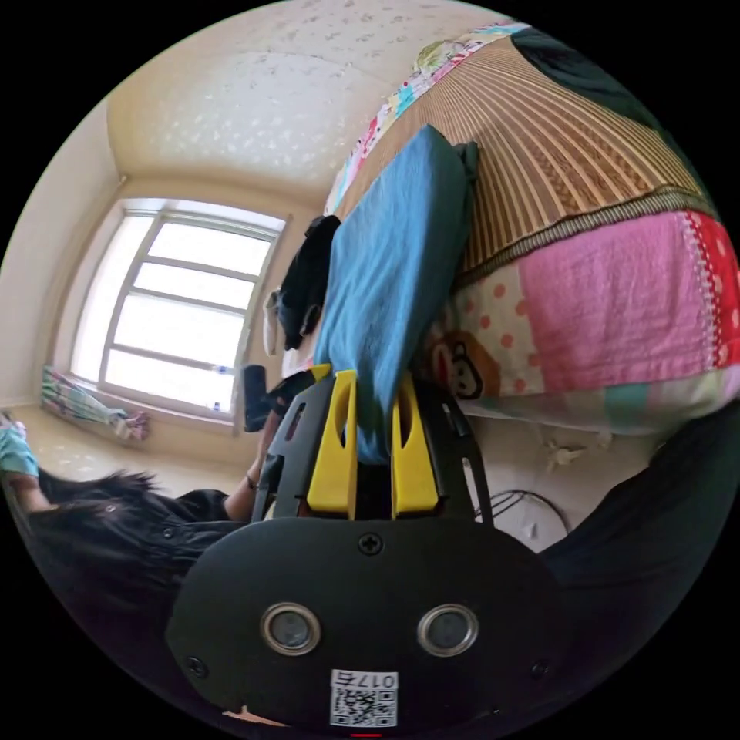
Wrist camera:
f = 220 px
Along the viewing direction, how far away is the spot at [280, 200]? 1.63 metres
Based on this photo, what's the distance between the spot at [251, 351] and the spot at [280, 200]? 1.58 metres
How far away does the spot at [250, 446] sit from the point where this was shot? 1.70 metres
